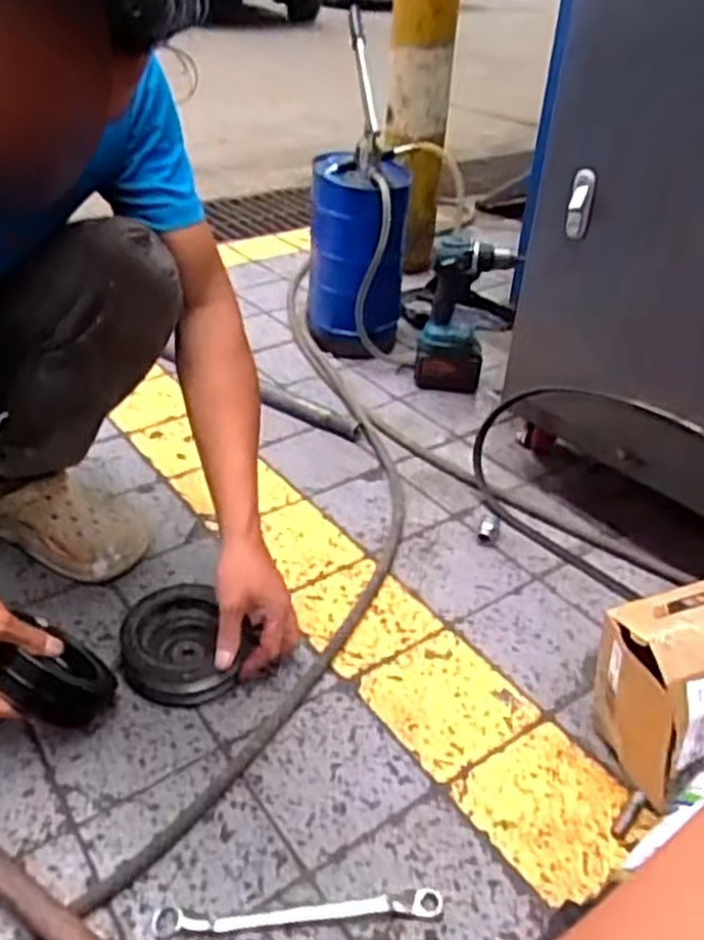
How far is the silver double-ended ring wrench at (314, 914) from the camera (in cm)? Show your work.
Edge pixels: (150, 923), (444, 901)
Actual span across the line of sight ≈ 24.4 cm
Span in the image = √((444 − 150)² + (923 − 901)²) = 295 px
Focal length ≈ 770 px
Depth = focal length × actual span / span in the image = 770 × 24.4 / 295 = 63.7 cm
